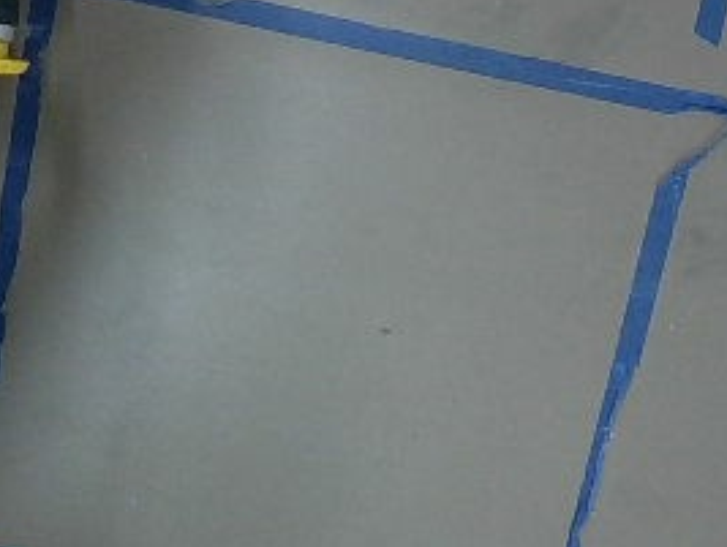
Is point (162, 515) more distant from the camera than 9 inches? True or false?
true
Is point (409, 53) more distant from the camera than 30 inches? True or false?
false
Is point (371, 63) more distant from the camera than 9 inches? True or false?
true
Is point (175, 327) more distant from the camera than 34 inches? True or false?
false
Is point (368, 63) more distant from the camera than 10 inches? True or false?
true
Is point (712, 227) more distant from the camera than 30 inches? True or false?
false
